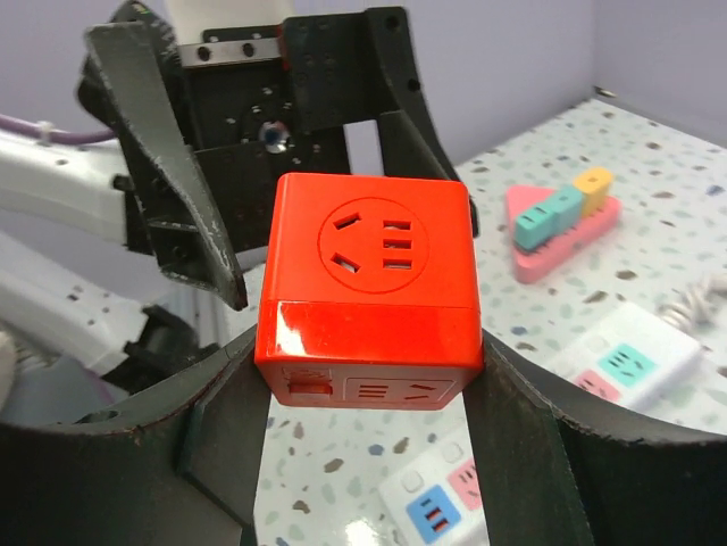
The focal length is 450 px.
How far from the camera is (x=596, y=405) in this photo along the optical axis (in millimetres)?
80

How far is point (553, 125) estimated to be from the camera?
742 mm

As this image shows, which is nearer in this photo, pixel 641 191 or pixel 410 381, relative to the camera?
pixel 410 381

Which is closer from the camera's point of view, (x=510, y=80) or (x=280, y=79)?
(x=280, y=79)

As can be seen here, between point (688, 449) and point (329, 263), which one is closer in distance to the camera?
point (688, 449)

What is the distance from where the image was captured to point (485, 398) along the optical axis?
4.38 inches

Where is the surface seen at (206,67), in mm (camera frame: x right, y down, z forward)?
(-74, -94, 197)

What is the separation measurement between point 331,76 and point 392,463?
1.143ft

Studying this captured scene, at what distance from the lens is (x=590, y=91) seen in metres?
0.815

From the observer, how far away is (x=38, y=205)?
0.309 metres

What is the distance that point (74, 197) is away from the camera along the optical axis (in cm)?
30.2

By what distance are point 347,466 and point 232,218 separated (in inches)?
12.44

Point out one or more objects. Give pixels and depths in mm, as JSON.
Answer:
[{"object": "red cube", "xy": [369, 266], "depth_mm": 122}]

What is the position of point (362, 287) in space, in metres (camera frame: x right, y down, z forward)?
(-0.003, 0.002, 0.119)

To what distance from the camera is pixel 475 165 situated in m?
0.732

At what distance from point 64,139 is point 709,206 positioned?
64.6cm

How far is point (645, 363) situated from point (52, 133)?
495mm

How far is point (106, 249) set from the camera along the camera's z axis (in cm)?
68.7
